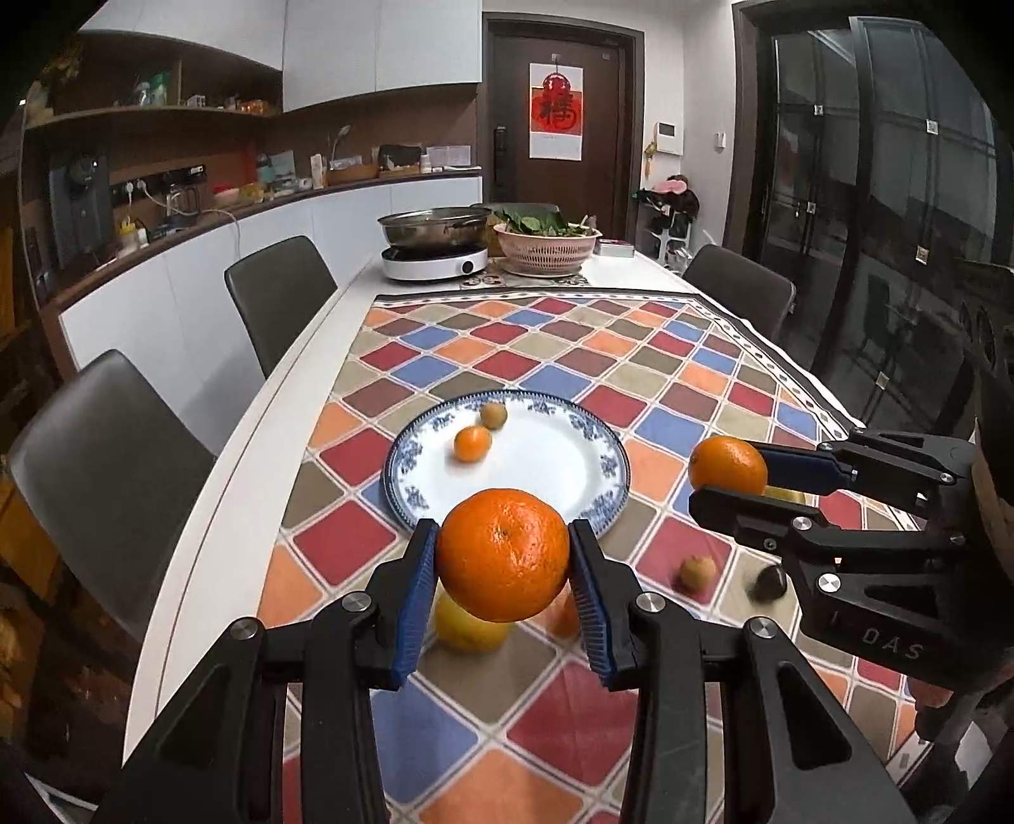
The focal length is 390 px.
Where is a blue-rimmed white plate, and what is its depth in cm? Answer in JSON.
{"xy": [551, 450], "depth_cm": 37.3}
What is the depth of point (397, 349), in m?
0.555
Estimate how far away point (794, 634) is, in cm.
20.5
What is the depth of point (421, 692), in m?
0.198
